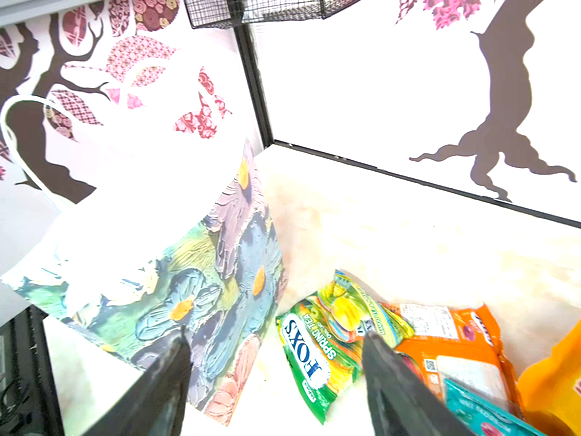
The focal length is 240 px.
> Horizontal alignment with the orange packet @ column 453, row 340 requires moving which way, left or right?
Right
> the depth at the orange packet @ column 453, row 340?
292 mm
